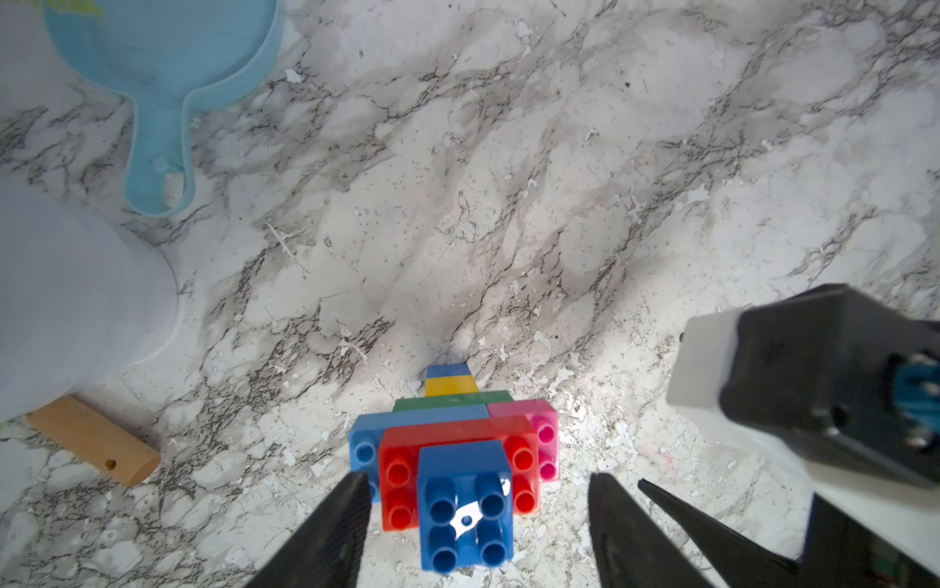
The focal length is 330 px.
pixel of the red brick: (401, 474)
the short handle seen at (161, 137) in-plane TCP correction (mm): 200 left, 80 up
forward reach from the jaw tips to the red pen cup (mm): red pen cup not found
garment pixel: not in view
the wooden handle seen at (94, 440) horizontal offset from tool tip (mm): 255 left
